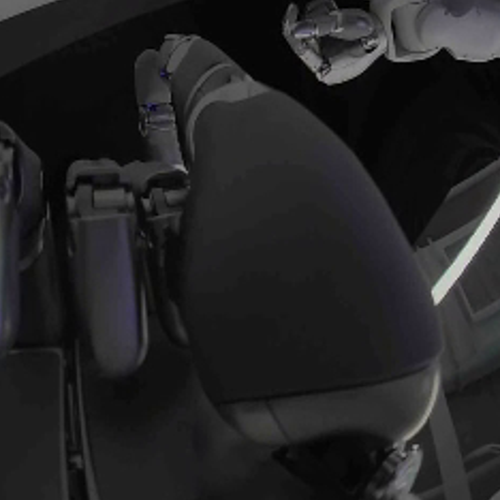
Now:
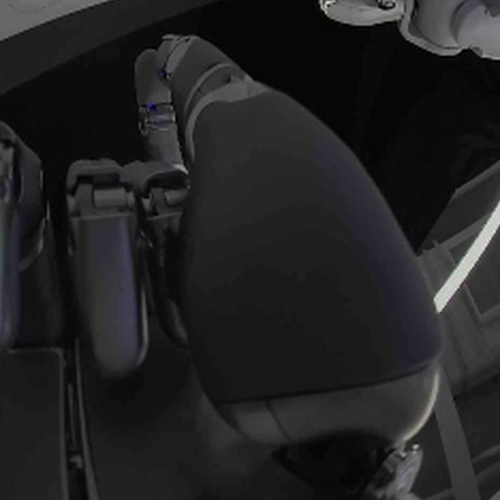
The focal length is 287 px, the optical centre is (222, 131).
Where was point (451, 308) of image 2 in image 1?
[445, 307]
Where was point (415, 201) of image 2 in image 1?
[410, 198]
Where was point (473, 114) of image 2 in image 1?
[469, 113]
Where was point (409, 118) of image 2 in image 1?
[405, 115]
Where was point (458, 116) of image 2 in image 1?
[454, 115]
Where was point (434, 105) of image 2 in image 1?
[431, 103]
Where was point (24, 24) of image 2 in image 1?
[19, 7]
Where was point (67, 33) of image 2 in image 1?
[62, 17]
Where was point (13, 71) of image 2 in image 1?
[8, 55]
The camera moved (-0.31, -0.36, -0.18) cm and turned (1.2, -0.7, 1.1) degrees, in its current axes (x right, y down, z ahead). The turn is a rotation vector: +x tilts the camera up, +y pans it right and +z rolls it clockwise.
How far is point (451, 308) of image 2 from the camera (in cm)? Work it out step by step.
In image 1: (445, 307)
Lens distortion: too large to triangulate
Estimated depth ~ 158.3 cm
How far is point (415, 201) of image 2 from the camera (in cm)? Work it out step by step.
In image 1: (410, 198)
Lens distortion: too large to triangulate
Estimated depth ~ 101.6 cm
